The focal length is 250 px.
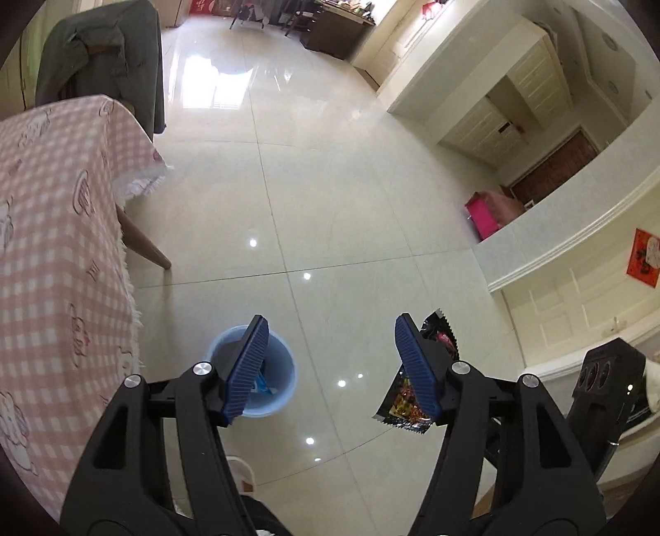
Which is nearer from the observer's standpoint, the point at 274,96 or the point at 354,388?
the point at 354,388

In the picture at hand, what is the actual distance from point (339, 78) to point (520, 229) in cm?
234.3

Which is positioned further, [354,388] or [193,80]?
[193,80]

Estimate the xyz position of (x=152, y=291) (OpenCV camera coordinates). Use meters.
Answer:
(-0.636, 0.133, 0.742)

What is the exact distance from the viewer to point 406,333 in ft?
0.340

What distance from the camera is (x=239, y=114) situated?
1362 mm

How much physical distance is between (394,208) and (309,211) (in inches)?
24.09

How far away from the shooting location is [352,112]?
1990mm

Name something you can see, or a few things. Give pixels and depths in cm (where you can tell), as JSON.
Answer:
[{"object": "pink stool", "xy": [491, 210], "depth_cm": 174.6}, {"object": "pink checked cloth", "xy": [54, 247]}, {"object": "light blue bin", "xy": [269, 373], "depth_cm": 73.5}]

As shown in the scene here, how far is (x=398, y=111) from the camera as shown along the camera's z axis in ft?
8.017

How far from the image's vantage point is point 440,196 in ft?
6.444

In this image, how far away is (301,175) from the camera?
1.335m

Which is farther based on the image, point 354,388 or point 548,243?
point 548,243

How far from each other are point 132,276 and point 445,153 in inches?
119.97

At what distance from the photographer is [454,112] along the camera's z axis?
2335 millimetres

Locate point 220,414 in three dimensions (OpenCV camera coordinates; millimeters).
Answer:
(-35, 50, 63)

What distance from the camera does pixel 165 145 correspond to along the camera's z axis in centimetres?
102.2

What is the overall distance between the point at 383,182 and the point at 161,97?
1409 millimetres
